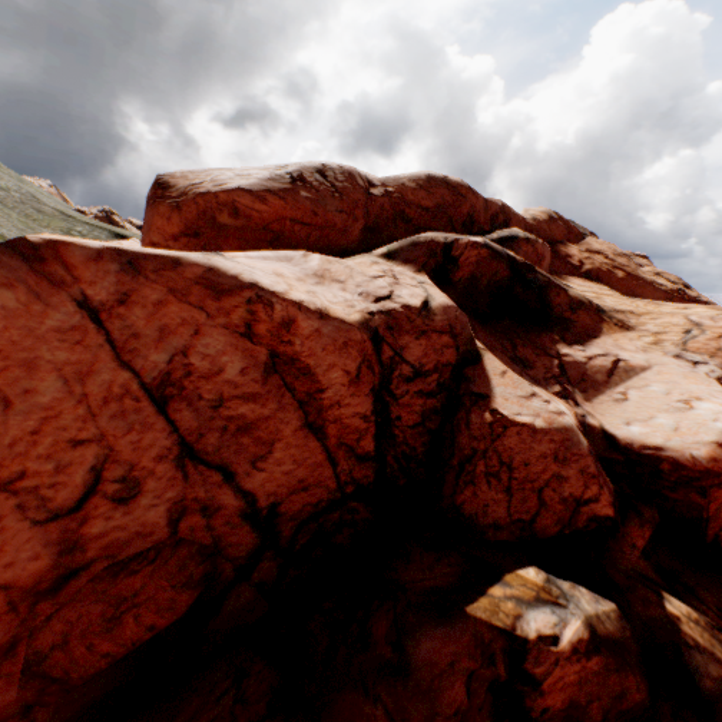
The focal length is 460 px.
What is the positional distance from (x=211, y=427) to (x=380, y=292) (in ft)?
26.1

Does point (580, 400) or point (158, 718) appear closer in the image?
point (158, 718)

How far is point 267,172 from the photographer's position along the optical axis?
2405cm

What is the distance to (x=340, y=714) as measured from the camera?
1071 cm

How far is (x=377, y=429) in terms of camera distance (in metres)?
15.8

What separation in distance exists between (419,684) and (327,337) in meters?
9.29

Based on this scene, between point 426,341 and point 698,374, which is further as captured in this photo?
point 698,374

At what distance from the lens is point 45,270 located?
11124 millimetres

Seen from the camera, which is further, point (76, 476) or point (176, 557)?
point (176, 557)

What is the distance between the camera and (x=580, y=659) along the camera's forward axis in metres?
10.7

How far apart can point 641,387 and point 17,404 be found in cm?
2017

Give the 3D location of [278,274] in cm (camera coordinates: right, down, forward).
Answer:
(-291, -314, 1623)

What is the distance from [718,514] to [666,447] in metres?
2.99

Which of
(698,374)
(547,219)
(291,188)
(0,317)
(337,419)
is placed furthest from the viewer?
(547,219)

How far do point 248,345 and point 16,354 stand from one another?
5.59 meters

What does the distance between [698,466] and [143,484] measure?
54.1ft

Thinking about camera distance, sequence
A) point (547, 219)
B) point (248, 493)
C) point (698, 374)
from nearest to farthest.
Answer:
point (248, 493), point (698, 374), point (547, 219)

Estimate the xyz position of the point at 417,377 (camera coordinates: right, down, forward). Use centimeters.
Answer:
(204, 53, 1638)

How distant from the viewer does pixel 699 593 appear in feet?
47.5

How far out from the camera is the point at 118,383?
38.4 feet

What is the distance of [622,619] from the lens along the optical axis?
466 inches

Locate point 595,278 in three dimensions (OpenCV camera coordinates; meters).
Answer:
(16.46, -5.87, 31.43)

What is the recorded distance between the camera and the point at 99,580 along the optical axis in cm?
1143
